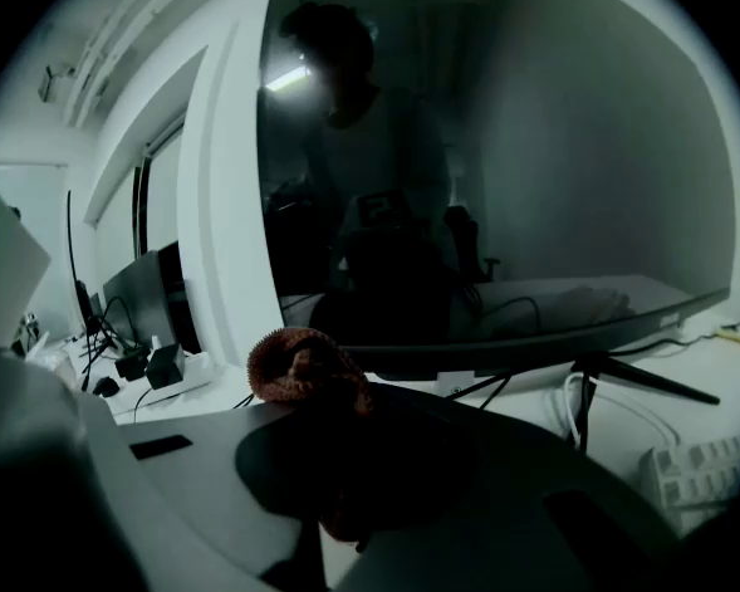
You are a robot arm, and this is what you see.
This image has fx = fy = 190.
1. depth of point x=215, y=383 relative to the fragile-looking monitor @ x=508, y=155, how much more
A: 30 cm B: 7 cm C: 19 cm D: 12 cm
C
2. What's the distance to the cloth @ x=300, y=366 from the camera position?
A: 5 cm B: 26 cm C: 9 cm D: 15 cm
C
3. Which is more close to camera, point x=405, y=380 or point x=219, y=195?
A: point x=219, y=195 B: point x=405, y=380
B
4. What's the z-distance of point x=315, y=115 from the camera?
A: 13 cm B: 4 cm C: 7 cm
C
